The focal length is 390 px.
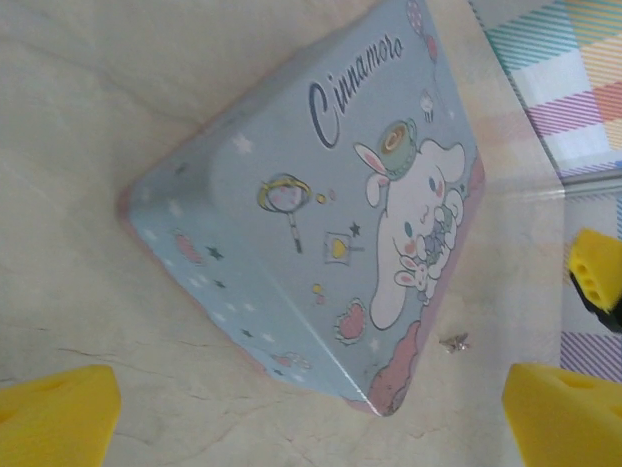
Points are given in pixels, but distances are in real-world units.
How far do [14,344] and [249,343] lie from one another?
3.47 inches

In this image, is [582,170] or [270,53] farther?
[582,170]

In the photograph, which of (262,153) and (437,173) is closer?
(262,153)

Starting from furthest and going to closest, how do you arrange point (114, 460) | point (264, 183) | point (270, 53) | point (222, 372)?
1. point (270, 53)
2. point (222, 372)
3. point (114, 460)
4. point (264, 183)

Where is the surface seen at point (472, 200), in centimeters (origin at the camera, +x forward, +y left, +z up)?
(23.2, -9.5, 1.9)

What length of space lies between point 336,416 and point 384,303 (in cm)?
12.2

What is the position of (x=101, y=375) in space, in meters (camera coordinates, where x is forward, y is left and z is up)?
(0.086, 0.047, -0.032)

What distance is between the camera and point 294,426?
219 millimetres

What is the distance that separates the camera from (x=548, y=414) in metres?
0.078

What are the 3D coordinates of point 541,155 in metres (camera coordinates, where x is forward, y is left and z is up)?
(0.652, -0.383, 0.130)

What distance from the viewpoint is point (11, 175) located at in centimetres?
13.4

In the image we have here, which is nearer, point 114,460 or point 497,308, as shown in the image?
point 114,460

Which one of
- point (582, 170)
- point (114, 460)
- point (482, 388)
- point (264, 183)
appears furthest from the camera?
point (582, 170)

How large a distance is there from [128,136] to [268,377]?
5.33 inches

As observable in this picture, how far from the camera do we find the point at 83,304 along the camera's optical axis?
14.7cm

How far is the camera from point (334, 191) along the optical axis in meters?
0.141

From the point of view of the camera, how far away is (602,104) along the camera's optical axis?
60.6cm

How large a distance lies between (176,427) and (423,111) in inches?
7.35

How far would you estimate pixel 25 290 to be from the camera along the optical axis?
0.134m

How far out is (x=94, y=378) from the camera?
0.274ft

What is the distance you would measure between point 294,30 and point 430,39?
0.279 feet

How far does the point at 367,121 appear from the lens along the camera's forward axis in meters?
0.159

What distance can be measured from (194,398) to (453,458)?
28.4 centimetres
